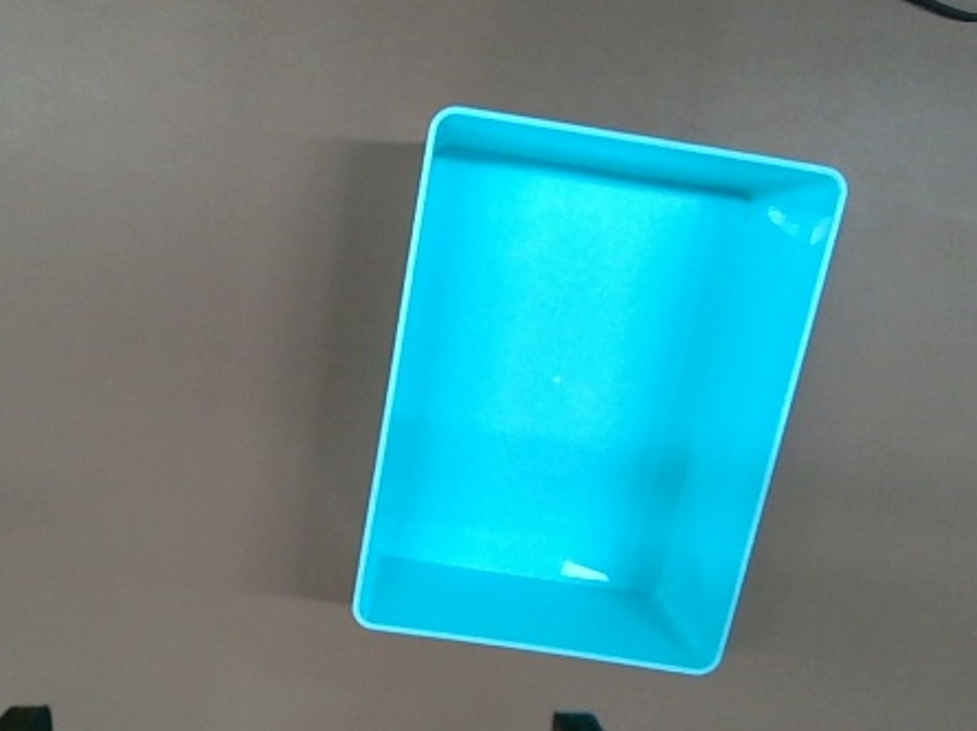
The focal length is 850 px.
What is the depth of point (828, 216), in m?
0.484
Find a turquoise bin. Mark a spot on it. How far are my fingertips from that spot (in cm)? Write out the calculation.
Where the fingertips would meet: pixel (309, 730), depth ≈ 16.4 cm
Turquoise bin: pixel (611, 290), depth ≈ 59.0 cm
Ahead = object depth − fingertip depth = 59.0 − 16.4 = 42.6 cm
Right of the fingertips ≈ 18.2 cm
Down from the fingertips ≈ -15.0 cm
Distance = √(ahead² + right² + down²) = √(42.6² + 18.2² + (-15.0)²) = 48.7 cm
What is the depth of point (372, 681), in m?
0.663
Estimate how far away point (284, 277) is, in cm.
59.3
